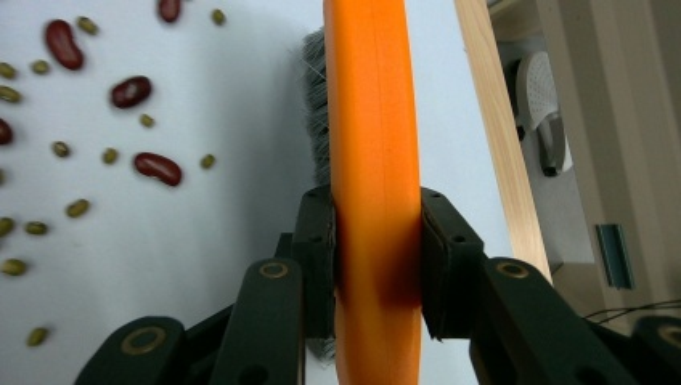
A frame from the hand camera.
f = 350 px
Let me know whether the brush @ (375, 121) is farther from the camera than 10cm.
no
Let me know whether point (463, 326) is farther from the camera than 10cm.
no
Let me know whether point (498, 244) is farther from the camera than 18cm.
yes
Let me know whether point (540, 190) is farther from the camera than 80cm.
yes
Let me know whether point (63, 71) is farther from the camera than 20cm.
no
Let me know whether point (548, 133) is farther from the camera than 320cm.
no
